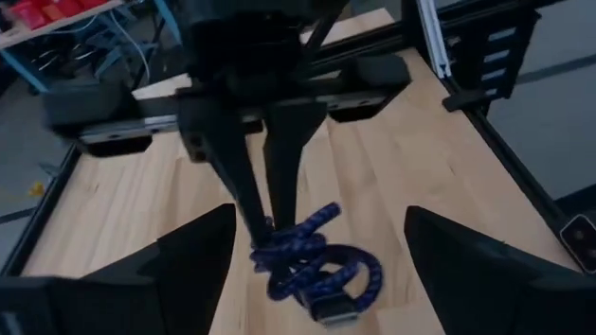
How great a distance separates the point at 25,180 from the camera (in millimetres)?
2350

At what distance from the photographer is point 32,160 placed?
250.2 centimetres

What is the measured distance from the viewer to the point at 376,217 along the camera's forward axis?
0.382 meters

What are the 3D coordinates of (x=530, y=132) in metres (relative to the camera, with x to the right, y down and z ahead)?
(1.000, -0.149, 1.306)

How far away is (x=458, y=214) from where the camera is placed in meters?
0.356

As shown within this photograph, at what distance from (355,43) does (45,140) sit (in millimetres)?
3106

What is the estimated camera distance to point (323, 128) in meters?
0.512

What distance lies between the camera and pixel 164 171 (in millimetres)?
551

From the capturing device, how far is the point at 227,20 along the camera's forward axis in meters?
0.120

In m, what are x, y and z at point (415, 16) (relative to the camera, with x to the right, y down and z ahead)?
(0.207, -0.266, 0.537)

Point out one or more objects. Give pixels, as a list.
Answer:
- purple braided USB-C cable (316,266)

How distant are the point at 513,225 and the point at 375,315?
0.180 metres

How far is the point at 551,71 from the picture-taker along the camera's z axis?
1.504 metres

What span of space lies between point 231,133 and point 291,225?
0.182ft

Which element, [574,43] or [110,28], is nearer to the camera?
[574,43]

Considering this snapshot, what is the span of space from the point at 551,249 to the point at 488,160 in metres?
0.125

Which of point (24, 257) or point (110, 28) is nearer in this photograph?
point (24, 257)

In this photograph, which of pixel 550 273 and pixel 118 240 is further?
pixel 118 240
